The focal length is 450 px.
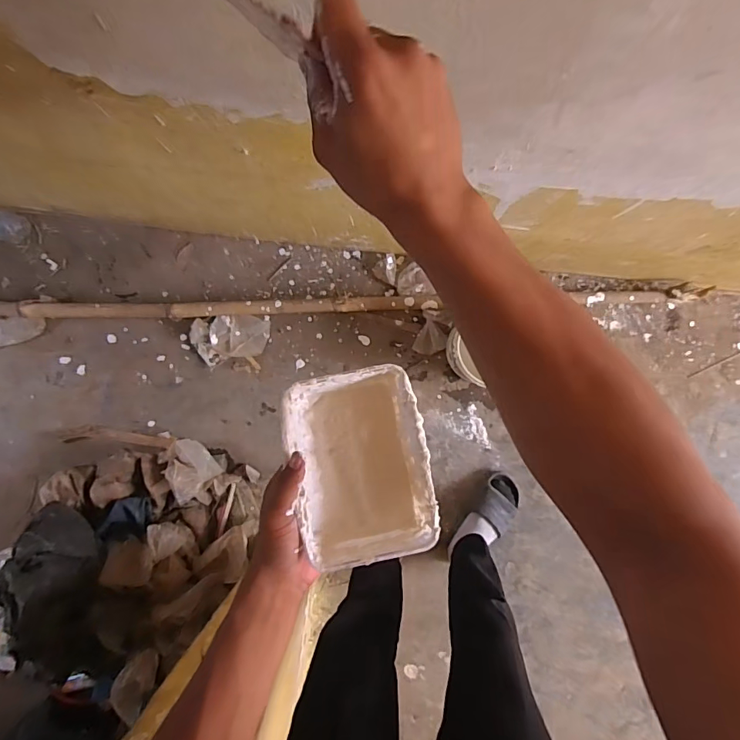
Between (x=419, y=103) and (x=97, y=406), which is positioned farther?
(x=97, y=406)

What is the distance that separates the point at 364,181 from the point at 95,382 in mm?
1149

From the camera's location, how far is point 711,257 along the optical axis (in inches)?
33.87

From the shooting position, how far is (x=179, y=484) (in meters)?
1.077

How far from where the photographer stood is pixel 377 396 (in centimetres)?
45.7

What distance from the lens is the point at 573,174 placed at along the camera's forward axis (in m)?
0.585

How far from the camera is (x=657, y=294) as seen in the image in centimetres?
103.0

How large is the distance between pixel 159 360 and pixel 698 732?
118.9 centimetres

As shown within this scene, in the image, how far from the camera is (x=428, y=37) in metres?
0.369

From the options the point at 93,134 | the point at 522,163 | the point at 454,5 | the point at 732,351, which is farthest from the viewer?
the point at 732,351

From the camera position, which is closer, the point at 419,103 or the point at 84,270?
the point at 419,103

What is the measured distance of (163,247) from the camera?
3.789 ft

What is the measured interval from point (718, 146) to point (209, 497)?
3.806 ft

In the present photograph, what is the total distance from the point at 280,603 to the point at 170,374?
2.952 feet

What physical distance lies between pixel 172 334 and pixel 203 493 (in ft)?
1.350

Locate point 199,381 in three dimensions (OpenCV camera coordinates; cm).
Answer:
(-44.1, 3.1, 115.6)

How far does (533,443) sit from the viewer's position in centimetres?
27.5

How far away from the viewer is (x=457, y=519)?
1.111m

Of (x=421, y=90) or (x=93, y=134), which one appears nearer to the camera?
(x=421, y=90)

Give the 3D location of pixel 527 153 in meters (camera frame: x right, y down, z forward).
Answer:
(0.191, -0.262, 0.541)

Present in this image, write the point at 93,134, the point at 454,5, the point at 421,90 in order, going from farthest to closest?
the point at 93,134 > the point at 454,5 > the point at 421,90

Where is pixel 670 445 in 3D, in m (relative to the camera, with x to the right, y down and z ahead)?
(0.154, 0.039, 0.230)

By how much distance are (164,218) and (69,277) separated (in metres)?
0.312
